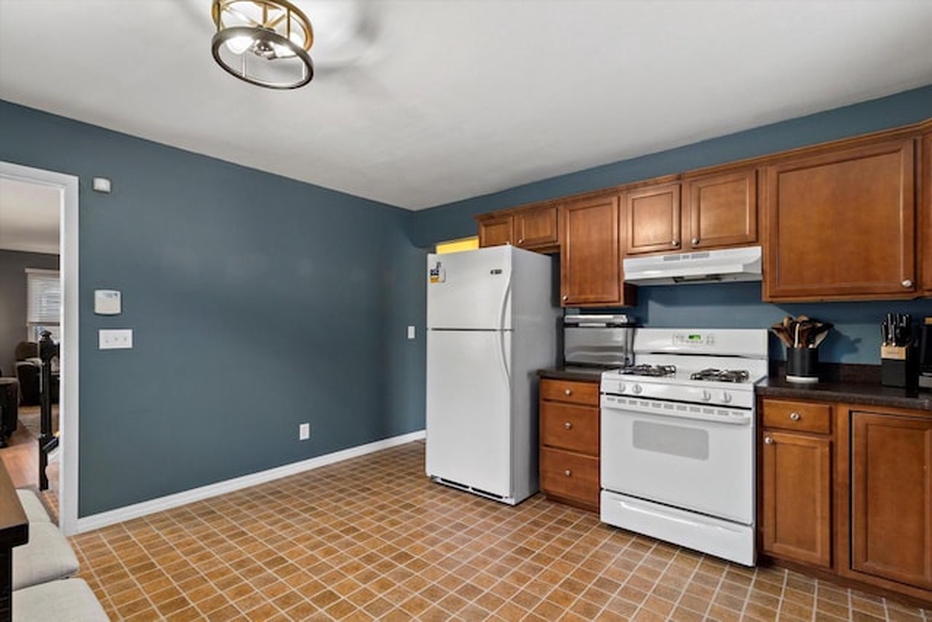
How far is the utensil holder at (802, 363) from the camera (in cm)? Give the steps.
Edges: (802, 347), (802, 383)
Real span ~ 19.5 cm
Span in the image = 383 - 347 = 36 px
Focal length ~ 460 px
Distance = focal length * real span / span in the image = 460 * 19.5 / 36 = 249.2 cm
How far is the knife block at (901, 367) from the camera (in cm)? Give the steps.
Edges: (899, 345), (899, 388)
Real span ~ 20.9 cm
Span in the image = 388 - 345 = 43 px
Distance = focal length * real span / span in the image = 460 * 20.9 / 43 = 223.6 cm
